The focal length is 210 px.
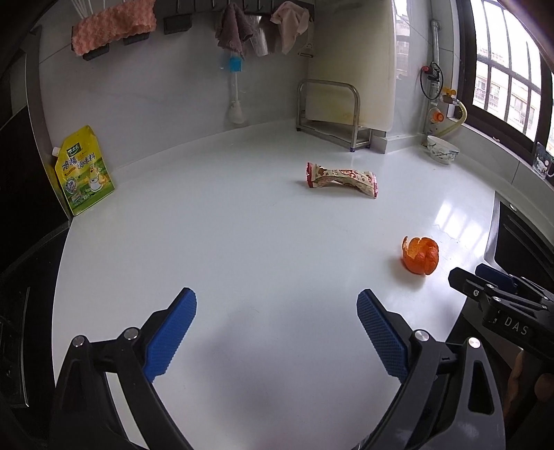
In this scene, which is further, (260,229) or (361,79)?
(361,79)

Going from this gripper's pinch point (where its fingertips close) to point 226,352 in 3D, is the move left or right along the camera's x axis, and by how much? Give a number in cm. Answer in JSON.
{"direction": "left", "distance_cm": 4.3}

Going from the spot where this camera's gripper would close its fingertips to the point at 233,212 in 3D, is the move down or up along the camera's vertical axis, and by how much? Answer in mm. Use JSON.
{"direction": "up", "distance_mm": 62}

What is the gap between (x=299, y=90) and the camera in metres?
0.510

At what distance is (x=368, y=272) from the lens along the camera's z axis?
214 millimetres

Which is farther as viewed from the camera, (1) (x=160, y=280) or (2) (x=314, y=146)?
(2) (x=314, y=146)

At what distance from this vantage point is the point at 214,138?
0.486 metres

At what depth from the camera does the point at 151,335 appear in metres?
0.066

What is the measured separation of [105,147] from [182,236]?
337 millimetres

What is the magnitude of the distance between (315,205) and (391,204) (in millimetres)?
131

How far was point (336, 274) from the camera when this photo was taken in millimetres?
214

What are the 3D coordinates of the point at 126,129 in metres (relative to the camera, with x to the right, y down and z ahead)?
(-0.339, -0.229, 0.345)

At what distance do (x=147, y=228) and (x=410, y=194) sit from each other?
45.0 cm

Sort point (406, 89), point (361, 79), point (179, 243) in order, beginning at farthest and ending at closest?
point (406, 89) → point (361, 79) → point (179, 243)

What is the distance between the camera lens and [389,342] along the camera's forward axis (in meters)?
0.072

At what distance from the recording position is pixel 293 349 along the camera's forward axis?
0.514ft

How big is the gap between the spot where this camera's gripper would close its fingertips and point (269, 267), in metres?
0.094

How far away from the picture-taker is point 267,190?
1.117ft

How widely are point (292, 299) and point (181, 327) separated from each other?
0.402 feet

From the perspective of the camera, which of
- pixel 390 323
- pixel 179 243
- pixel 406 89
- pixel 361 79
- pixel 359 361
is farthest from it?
pixel 406 89

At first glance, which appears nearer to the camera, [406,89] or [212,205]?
[212,205]

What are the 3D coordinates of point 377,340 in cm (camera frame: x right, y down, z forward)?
(4.7, 5.1, 8.3)

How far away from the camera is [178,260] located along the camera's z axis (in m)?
0.231

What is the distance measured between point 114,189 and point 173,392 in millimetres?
453

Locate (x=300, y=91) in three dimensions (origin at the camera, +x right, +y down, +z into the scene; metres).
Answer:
(0.067, -0.405, 0.513)

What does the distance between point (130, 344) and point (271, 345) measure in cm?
12.6

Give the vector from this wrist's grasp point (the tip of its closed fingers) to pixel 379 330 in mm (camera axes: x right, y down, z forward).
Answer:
(47, 11, -48)
